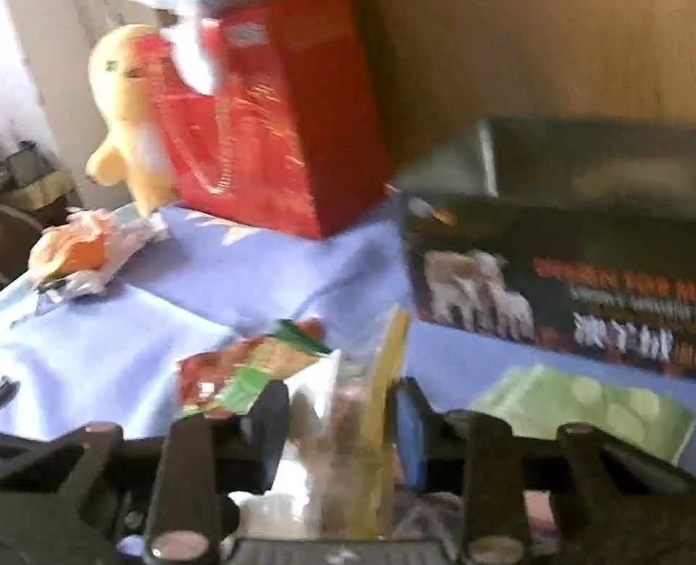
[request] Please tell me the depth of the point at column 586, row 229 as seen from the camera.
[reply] 0.214m.
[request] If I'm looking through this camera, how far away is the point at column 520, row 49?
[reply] 0.371m.
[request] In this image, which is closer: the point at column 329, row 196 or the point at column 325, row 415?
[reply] The point at column 325, row 415.
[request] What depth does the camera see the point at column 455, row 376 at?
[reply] 0.261m.
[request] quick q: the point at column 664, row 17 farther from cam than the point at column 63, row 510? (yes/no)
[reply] Yes.
